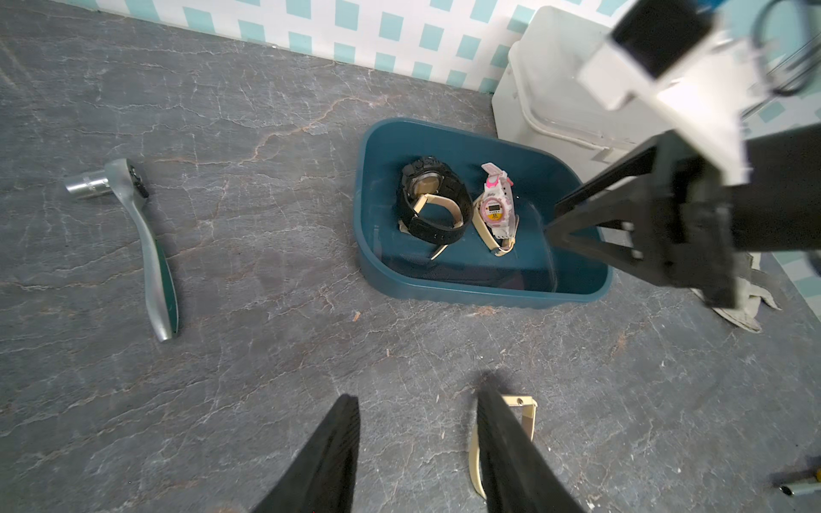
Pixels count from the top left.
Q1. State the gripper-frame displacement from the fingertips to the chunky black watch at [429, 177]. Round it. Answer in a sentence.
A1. From the current fingertip position, the chunky black watch at [429, 177] is reached by moving 0.01 m to the right, 0.02 m up and 0.22 m forward.

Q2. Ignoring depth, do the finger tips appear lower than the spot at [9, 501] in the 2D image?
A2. No.

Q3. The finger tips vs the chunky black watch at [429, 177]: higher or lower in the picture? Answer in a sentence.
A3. In the picture, the finger tips appear lower than the chunky black watch at [429, 177].

